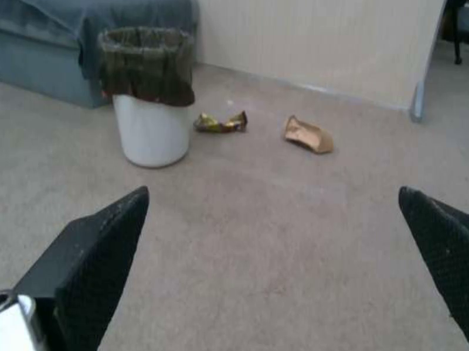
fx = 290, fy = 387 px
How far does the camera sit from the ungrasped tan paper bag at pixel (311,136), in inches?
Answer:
41 inches.
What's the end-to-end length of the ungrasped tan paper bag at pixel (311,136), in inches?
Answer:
7 inches.
